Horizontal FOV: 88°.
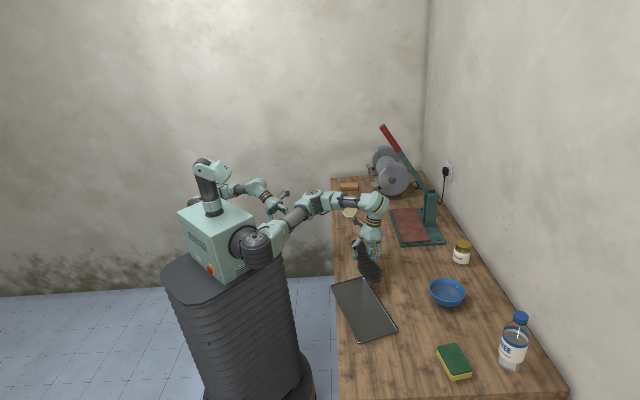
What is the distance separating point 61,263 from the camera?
8.668 ft

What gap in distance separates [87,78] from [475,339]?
2.41 m

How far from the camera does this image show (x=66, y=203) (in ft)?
7.81

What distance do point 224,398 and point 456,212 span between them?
4.383 feet

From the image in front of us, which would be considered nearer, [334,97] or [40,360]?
[334,97]

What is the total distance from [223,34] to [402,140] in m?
1.24

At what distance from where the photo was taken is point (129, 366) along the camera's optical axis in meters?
2.10

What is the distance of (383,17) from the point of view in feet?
5.94

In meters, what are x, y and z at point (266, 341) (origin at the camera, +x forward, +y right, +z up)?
(1.370, -0.223, -0.589)

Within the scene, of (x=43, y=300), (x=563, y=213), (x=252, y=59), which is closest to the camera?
(x=563, y=213)

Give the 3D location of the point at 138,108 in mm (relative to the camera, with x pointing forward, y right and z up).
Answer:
(2056, -1134, 572)

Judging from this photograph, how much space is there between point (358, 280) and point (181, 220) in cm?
71.9

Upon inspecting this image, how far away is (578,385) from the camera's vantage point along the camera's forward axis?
33.60 inches

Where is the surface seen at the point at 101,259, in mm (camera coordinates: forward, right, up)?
(2619, -1739, -473)

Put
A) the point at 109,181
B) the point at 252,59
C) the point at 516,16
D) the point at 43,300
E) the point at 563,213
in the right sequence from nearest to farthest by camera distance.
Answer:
1. the point at 563,213
2. the point at 516,16
3. the point at 252,59
4. the point at 109,181
5. the point at 43,300

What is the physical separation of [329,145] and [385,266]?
40.32 inches

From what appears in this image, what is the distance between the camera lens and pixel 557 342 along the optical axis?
92.5cm

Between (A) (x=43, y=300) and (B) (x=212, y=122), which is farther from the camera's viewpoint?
(A) (x=43, y=300)

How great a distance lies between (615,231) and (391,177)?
114.7 cm

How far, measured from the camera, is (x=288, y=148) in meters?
2.17

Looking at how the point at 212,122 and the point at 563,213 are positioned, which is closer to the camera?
the point at 563,213

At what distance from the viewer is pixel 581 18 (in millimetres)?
749

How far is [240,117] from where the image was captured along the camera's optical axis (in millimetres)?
2077
